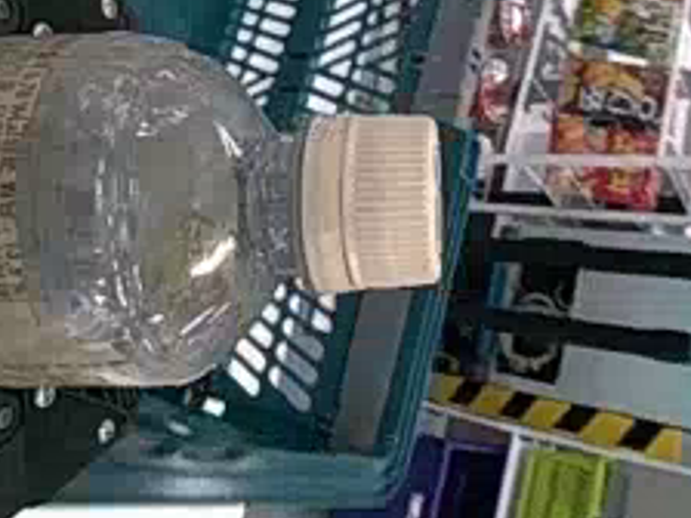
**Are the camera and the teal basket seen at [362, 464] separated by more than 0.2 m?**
yes

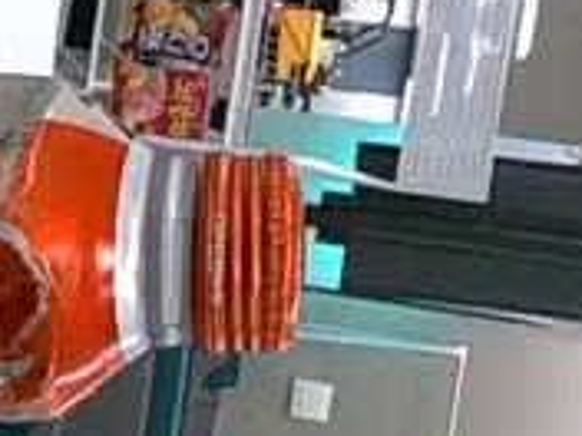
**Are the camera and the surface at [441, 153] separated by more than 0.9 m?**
yes

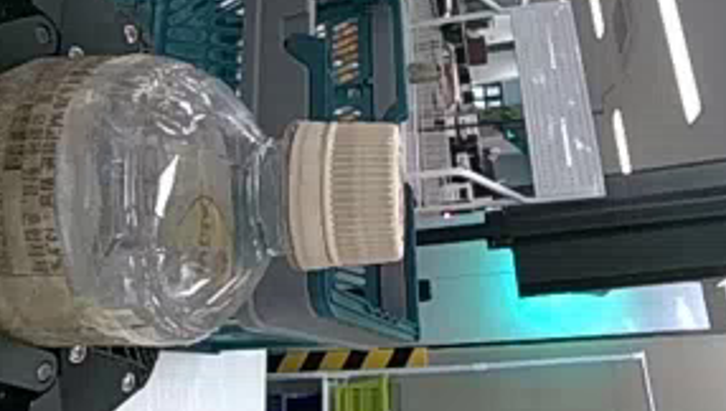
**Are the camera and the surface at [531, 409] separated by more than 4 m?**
no

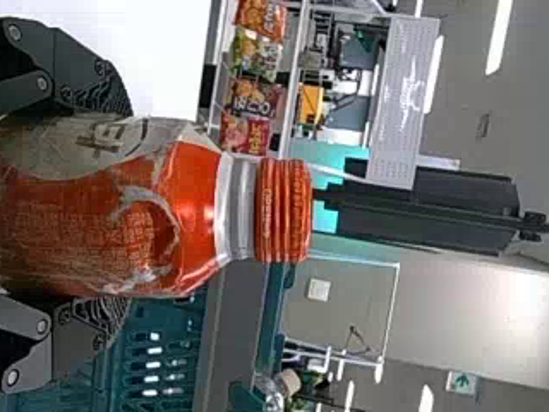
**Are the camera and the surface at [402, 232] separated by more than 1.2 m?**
yes

